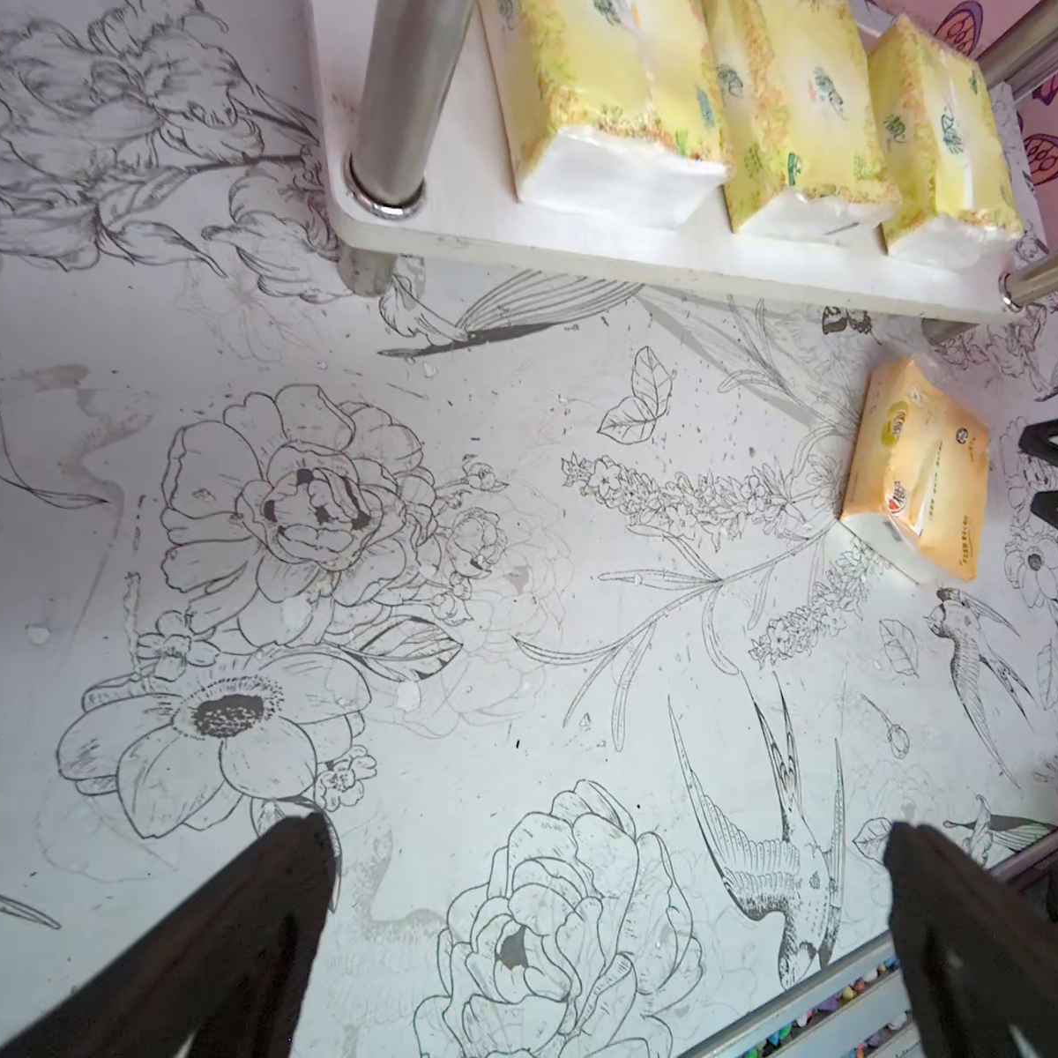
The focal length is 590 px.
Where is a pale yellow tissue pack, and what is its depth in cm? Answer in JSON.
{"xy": [606, 68], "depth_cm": 22.5}
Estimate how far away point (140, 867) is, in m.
0.21
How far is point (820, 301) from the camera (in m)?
0.36
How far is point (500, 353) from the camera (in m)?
0.31
